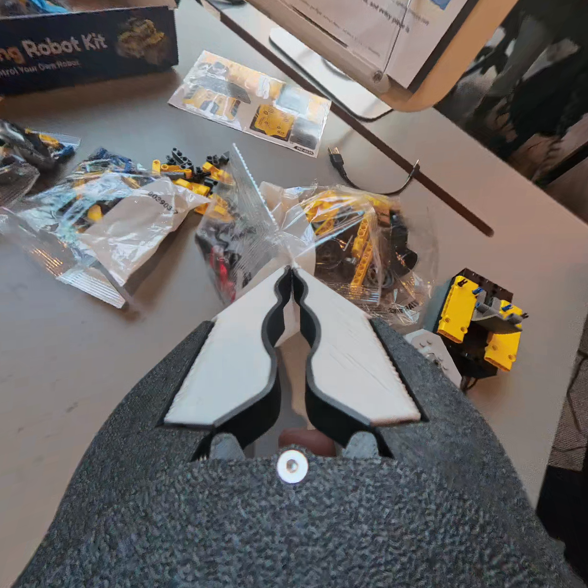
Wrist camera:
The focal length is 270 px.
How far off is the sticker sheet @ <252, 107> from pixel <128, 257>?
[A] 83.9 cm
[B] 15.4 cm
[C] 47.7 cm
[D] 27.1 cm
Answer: [D]
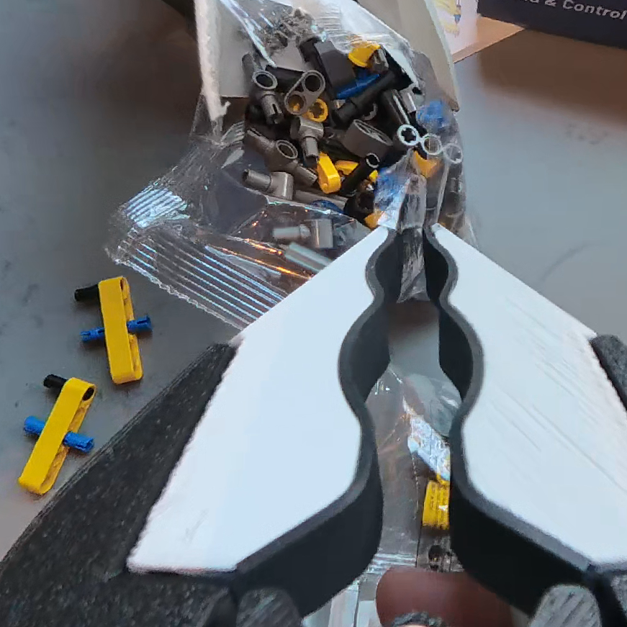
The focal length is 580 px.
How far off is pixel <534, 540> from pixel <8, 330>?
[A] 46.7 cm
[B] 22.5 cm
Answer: [B]
